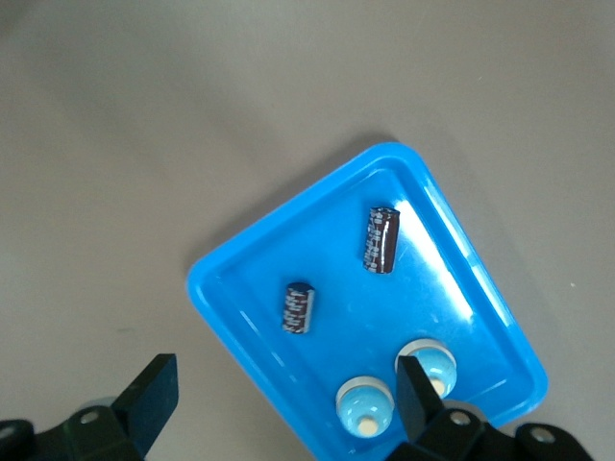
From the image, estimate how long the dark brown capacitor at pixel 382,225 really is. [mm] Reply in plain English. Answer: The estimated length of the dark brown capacitor at pixel 382,225 is 64mm.
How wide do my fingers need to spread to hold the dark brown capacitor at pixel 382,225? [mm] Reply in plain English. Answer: To grasp the dark brown capacitor at pixel 382,225, the gripper must open about 29mm.
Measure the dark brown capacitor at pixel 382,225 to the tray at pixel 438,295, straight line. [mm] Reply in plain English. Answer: distance from the dark brown capacitor at pixel 382,225 to the tray at pixel 438,295 is roughly 111mm
